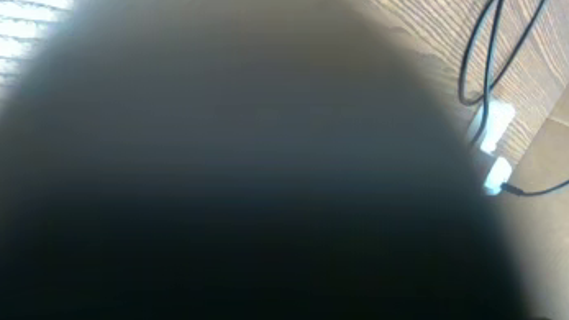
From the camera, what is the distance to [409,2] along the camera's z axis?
40.0 centimetres

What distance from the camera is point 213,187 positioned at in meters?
0.263

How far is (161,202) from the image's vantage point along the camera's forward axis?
0.244 meters

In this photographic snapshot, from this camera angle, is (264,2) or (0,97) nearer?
(0,97)

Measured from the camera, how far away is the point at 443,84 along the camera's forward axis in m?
0.529

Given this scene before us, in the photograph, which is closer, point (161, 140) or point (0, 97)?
point (0, 97)

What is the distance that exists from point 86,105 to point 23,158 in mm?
34

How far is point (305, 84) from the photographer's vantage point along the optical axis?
0.325m

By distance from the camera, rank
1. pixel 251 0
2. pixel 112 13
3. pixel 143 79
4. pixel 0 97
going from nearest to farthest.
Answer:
pixel 0 97 < pixel 112 13 < pixel 143 79 < pixel 251 0

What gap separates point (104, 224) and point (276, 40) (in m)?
0.139

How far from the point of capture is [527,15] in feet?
2.025

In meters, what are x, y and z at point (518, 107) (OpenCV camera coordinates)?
(0.316, -0.070, 0.788)

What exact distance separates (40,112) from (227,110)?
9.9cm

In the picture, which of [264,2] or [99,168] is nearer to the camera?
[99,168]

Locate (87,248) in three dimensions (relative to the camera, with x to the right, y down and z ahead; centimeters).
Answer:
(-8.6, 3.9, 22.2)

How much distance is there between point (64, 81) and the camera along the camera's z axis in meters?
0.206

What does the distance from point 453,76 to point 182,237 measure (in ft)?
1.223

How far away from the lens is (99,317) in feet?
0.724

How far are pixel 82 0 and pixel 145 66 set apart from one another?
44 millimetres

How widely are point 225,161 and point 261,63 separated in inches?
2.36

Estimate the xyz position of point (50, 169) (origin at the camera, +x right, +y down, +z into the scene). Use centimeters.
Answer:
(-9.9, 0.4, 21.4)

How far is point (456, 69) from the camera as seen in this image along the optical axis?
1.763 ft

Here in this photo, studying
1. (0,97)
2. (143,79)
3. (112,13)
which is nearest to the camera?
(0,97)
